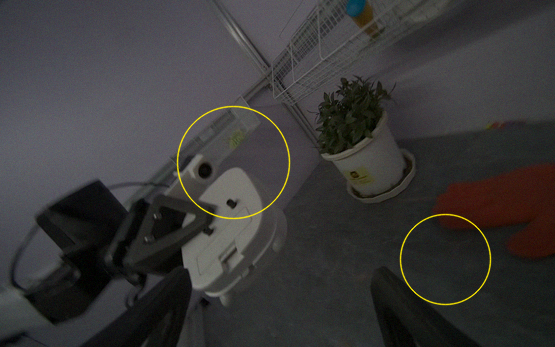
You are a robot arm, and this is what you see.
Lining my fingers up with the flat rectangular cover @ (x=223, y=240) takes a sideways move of 1.7 inches left.
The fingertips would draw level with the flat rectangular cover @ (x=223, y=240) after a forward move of 1.8 inches.
